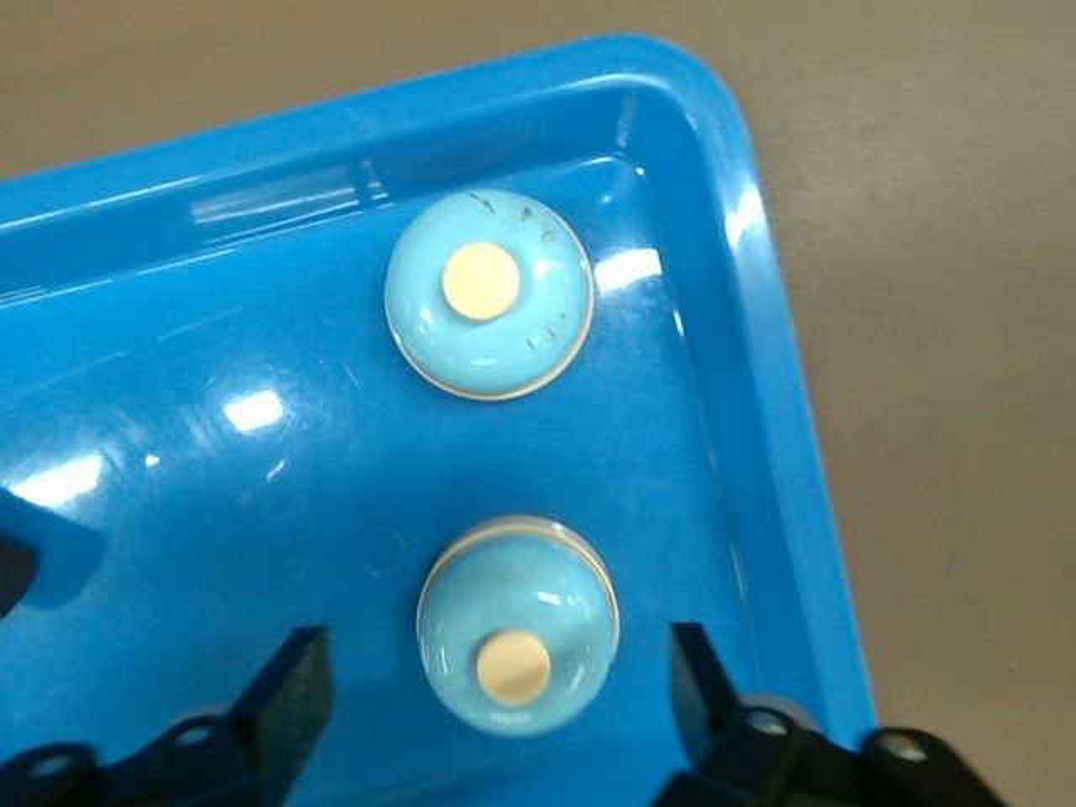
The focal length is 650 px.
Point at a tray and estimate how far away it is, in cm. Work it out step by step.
Position in the image: (241, 469)
Opposite edges: (36, 546), (800, 382)
Size in pixels = sqrt((800 - 36)^2 + (546 - 382)^2) = 781 px
Real size: about 25.0 cm
Depth = focal length * real size / size in pixels = 650 * 25.0 / 781 = 20.8 cm
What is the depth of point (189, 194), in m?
0.186
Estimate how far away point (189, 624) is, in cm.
21.7
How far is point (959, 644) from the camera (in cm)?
21.9
